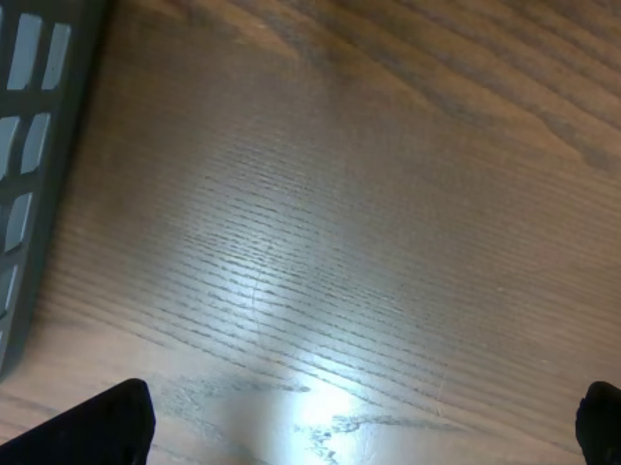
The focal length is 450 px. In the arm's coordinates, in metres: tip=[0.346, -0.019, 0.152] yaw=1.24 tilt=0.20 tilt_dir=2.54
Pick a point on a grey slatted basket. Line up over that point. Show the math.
Grey slatted basket: at (6, 48)
Spot straight below the gripper: (345, 233)
Offset right in the image ≈ -0.111 m
Offset up in the image ≈ 0.081 m
Image right, in the arm's axes = (cos(yaw), sin(yaw)) = (cos(1.24), sin(1.24)) = (0.325, 0.946)
Image up, in the arm's axes = (-sin(yaw), cos(yaw)) = (-0.946, 0.325)
Move = offset right · image right + offset up · image up = -0.111 · (0.325, 0.946) + 0.081 · (-0.946, 0.325) = (-0.113, -0.079) m
New position = tip + move = (0.346, -0.019) + (-0.113, -0.079) = (0.233, -0.098) m
Length of the move = √((-0.113)² + (-0.079)²) = 0.138 m
Lined up before the move (within 0.02 m)? 0.138 ≥ 0.02, so no
